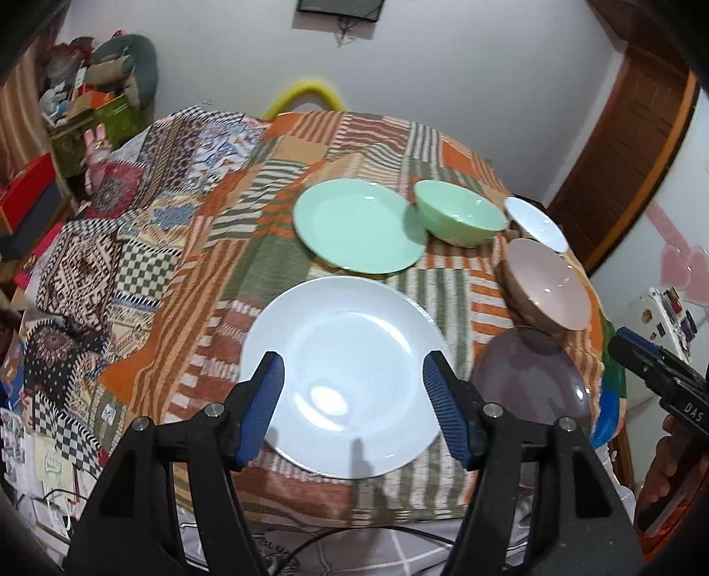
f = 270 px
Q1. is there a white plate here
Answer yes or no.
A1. Yes

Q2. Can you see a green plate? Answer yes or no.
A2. Yes

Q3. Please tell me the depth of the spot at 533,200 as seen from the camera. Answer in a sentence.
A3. The distance between the camera and the spot at 533,200 comes out to 2.016 metres.

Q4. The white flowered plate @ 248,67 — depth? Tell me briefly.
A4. There isn't a white flowered plate in this view.

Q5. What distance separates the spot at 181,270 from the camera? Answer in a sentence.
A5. The picture puts the spot at 181,270 at a depth of 0.397 metres.

